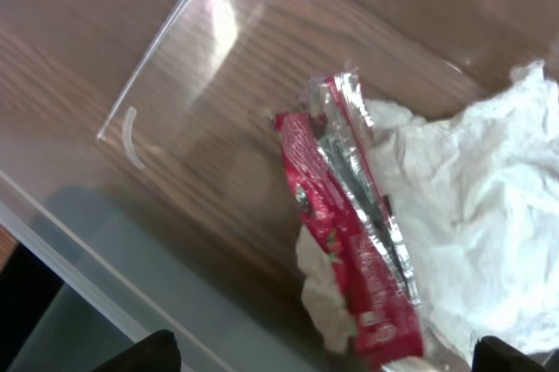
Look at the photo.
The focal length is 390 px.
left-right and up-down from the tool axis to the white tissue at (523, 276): Right: 8.9 centimetres, down: 2.9 centimetres
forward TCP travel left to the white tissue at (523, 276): 7.4 centimetres
